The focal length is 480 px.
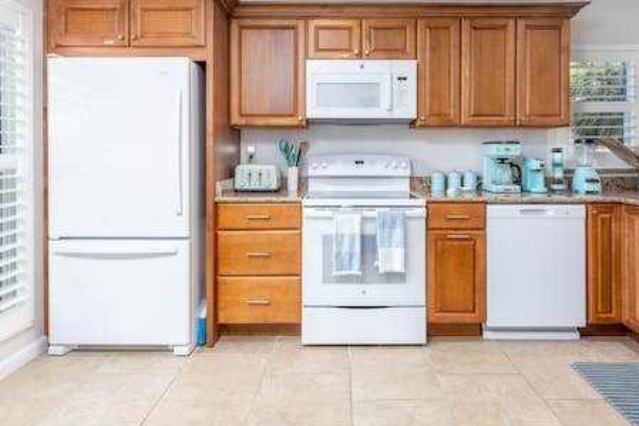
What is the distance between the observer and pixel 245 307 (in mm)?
3066

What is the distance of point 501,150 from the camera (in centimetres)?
327

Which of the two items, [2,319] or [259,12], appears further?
[259,12]

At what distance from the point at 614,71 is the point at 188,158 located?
3202 millimetres

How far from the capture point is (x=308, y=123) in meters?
3.53

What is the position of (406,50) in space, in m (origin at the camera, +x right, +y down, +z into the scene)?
(0.60, -1.11, 3.22)

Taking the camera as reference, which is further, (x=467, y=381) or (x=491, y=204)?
(x=491, y=204)

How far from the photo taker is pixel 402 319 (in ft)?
9.83

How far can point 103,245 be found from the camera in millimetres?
2818

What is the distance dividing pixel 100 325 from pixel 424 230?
2.02m

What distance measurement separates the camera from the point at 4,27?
8.58 ft

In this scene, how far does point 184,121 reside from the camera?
2752 millimetres

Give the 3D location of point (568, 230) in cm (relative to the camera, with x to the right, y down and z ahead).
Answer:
(157, 11, 300)

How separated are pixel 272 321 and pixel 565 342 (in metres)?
1.87

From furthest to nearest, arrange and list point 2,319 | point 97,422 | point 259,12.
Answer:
point 259,12, point 2,319, point 97,422

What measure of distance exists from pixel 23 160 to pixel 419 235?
2.36 meters

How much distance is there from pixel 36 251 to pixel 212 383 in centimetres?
135

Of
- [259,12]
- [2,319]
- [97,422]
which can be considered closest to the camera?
[97,422]

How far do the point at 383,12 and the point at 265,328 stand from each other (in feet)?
7.40

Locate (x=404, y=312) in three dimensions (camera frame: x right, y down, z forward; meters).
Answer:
(0.53, 0.61, 2.99)

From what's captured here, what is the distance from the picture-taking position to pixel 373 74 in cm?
321

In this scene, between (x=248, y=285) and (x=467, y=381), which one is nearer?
(x=467, y=381)

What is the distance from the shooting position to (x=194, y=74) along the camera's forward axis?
2832 millimetres
